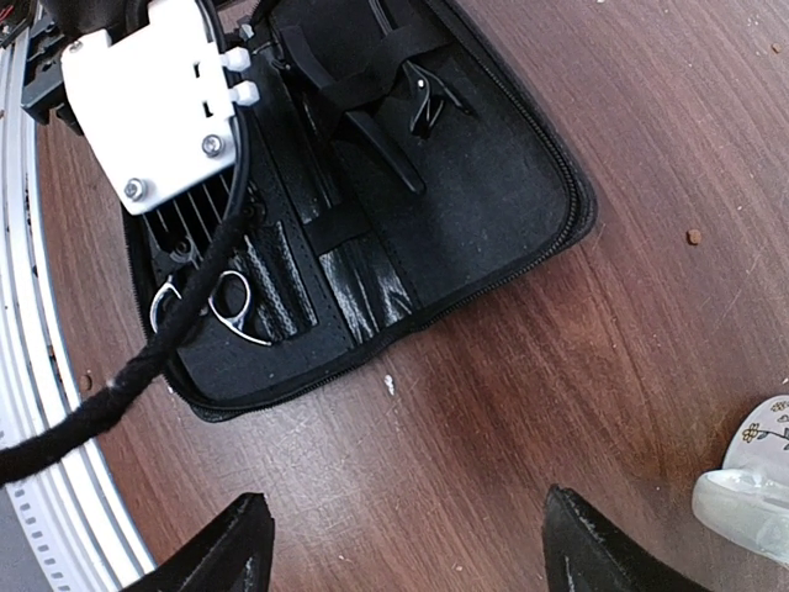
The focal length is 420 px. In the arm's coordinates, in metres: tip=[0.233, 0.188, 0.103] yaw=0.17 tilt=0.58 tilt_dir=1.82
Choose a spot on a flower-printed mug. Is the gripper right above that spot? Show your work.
Flower-printed mug: pixel (735, 502)
Spot straight below the gripper: (417, 445)
Gap right in the picture ≈ 0.124 m
Gap up in the picture ≈ -0.023 m
Picture right, in the arm's axes = (cos(yaw), sin(yaw)) = (cos(0.17), sin(0.17)) = (0.986, 0.169)
Picture up, in the arm's axes = (-sin(yaw), cos(yaw)) = (-0.169, 0.986)
Move = gap right * picture right + gap up * picture up = 0.124 * (0.986, 0.169) + (-0.023) * (-0.169, 0.986) = (0.126, -0.002) m
Goal = tip + move = (0.233, 0.188) + (0.126, -0.002) = (0.359, 0.186) m
Distance to move = sqrt(0.126^2 + (-0.002)^2) = 0.126 m
Lined up (within 0.02 m)? 0.126 >= 0.02, so no
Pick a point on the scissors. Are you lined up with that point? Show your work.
Scissors: pixel (234, 323)
Spot straight below the gripper: (417, 445)
Gap right in the picture ≈ -0.086 m
Gap up in the picture ≈ 0.057 m
Picture right, in the arm's axes = (cos(yaw), sin(yaw)) = (cos(0.17), sin(0.17)) = (0.986, 0.169)
Picture up, in the arm's axes = (-sin(yaw), cos(yaw)) = (-0.169, 0.986)
Move = gap right * picture right + gap up * picture up = -0.086 * (0.986, 0.169) + 0.057 * (-0.169, 0.986) = (-0.094, 0.042) m
Goal = tip + move = (0.233, 0.188) + (-0.094, 0.042) = (0.139, 0.230) m
Distance to move = sqrt((-0.094)^2 + 0.042^2) = 0.103 m
Lined up (within 0.02 m)? 0.103 >= 0.02, so no
